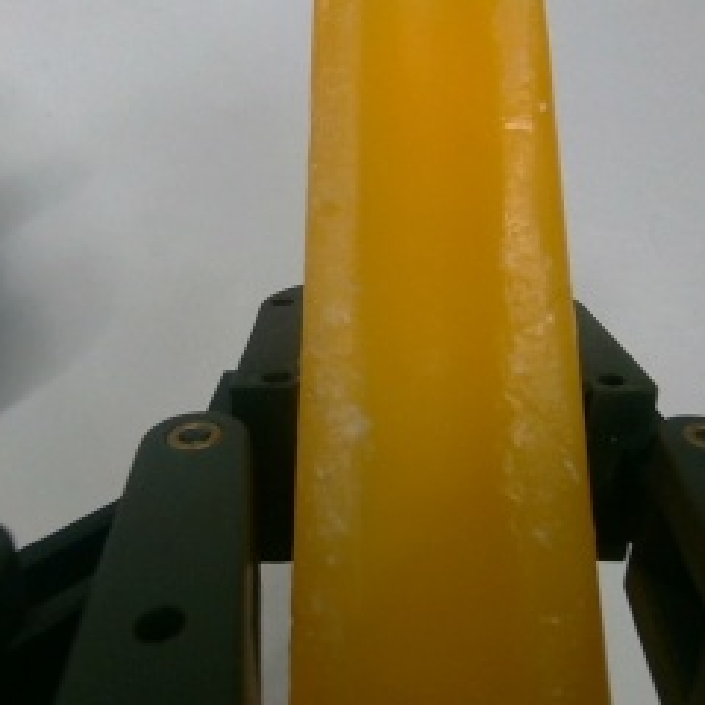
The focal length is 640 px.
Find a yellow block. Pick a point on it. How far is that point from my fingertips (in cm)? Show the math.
Where the fingertips would meet: at (404, 325), depth ≈ 10.8 cm
Yellow block: at (447, 606), depth ≈ 6.6 cm
Ahead = object depth - fingertip depth = 6.6 - 10.8 = -4.2 cm
Right of the fingertips ≈ 0.3 cm
Down from the fingertips ≈ 3.1 cm
Total distance = sqrt(ahead^2 + right^2 + down^2) = sqrt((-4.2)^2 + 0.3^2 + 3.1^2) = 5.2 cm
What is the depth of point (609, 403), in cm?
8.0
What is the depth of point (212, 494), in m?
0.07
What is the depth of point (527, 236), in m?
0.08
